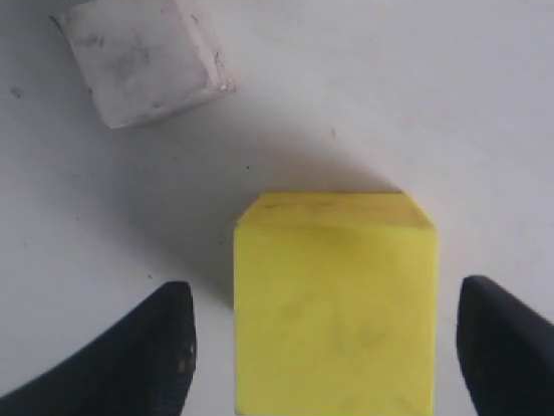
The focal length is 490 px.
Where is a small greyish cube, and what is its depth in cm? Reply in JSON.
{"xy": [146, 47], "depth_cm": 16.1}
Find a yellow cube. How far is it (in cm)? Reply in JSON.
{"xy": [336, 306], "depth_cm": 14.4}
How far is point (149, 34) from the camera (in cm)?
16.0
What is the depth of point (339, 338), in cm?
14.5
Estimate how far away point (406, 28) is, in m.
0.196
